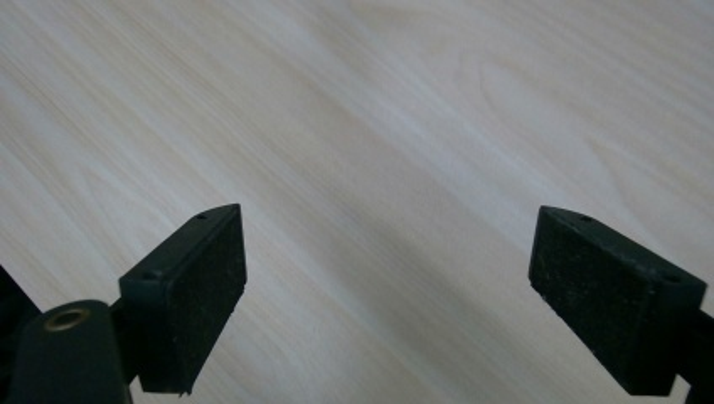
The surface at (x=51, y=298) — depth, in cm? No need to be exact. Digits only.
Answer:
19
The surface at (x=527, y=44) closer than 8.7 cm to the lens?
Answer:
no
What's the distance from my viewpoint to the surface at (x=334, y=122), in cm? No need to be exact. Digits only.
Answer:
20
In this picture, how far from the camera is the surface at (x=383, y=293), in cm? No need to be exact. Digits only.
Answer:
18
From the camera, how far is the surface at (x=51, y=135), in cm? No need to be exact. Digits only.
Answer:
21
